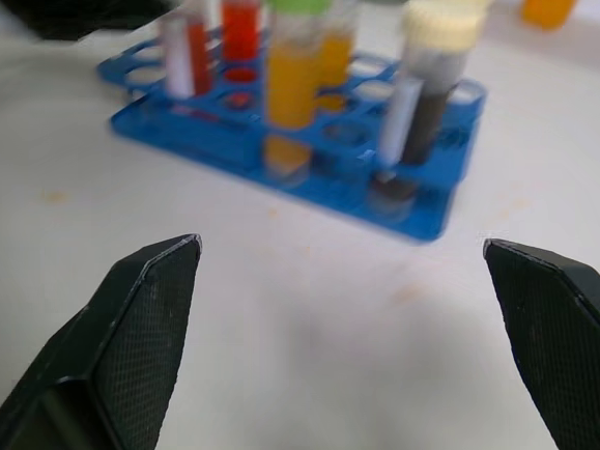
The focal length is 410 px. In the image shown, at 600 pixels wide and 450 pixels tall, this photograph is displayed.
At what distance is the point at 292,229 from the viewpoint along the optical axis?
245 mm

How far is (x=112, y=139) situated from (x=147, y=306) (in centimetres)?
25.9

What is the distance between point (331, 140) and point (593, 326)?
0.189m

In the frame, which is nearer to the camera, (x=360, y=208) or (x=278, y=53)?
(x=278, y=53)

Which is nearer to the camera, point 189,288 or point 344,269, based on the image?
point 189,288

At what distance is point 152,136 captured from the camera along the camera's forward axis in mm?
288

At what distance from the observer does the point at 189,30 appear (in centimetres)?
23.4

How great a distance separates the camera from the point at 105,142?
292 mm

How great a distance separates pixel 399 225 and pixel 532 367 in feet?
0.558

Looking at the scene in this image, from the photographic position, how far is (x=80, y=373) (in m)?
0.055

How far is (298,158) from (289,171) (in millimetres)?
10

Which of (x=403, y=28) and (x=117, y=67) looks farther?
(x=117, y=67)

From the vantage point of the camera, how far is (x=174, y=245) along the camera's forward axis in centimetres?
8.6

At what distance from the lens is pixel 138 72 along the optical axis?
288 mm

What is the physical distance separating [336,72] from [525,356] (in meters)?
0.234

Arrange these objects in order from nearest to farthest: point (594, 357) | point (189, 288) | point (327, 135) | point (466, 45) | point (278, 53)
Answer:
point (594, 357) → point (189, 288) → point (466, 45) → point (278, 53) → point (327, 135)

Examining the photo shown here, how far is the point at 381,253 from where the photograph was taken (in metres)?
0.235

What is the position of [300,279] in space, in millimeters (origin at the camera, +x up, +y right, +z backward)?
(-29, 1, -217)

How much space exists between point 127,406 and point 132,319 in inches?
0.52

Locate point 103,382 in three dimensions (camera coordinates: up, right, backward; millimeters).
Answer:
(-22, -28, -57)

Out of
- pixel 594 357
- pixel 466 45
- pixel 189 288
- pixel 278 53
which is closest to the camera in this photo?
pixel 594 357

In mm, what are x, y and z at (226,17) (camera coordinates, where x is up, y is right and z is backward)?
(140, -49, -277)

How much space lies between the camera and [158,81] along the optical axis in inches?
10.45
